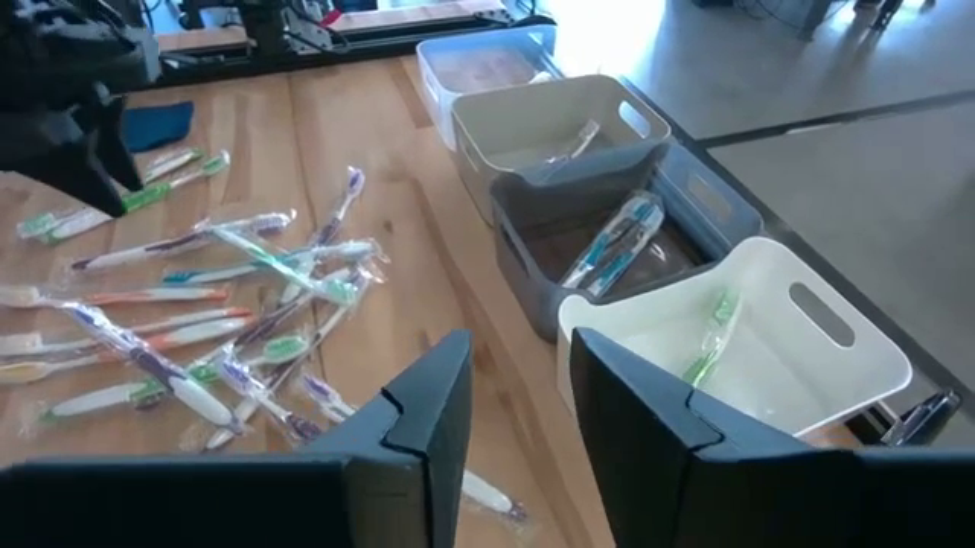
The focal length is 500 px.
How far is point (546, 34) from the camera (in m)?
0.72
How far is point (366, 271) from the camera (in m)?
0.45
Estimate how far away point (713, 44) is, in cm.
268.7
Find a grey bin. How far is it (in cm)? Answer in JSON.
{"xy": [550, 218], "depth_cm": 48.7}
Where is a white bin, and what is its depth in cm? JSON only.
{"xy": [803, 370], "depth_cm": 37.9}
